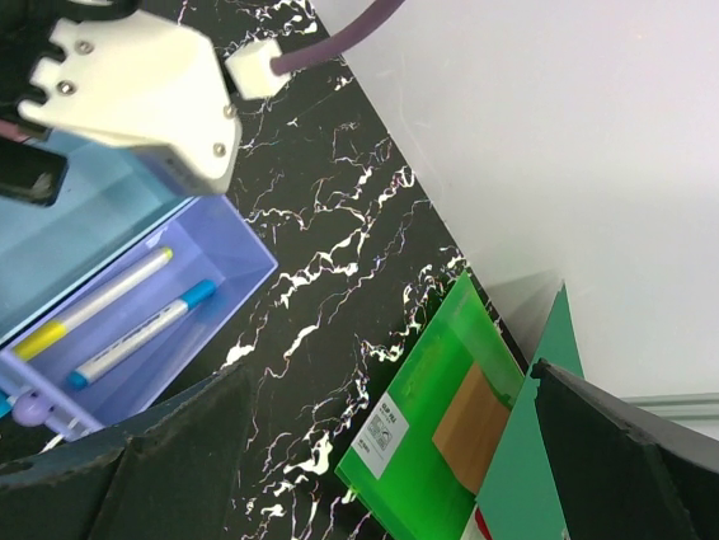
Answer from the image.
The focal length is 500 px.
fingertip proximity the blue-capped marker at <93, 369> or the green binder at <395, 469> ... the blue-capped marker
